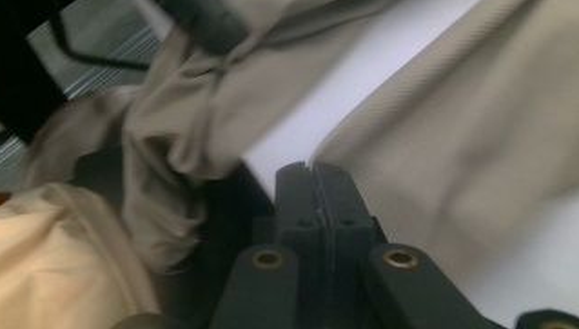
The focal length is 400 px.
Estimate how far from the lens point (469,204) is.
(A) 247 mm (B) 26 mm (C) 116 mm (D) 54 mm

(C)

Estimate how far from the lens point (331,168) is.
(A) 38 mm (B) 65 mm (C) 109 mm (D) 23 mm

(C)

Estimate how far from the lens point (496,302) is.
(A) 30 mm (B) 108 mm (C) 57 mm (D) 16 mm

(B)

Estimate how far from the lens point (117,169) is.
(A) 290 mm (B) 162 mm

(A)

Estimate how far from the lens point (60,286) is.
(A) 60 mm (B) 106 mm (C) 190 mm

(C)

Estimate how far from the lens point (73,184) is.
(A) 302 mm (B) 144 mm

(A)

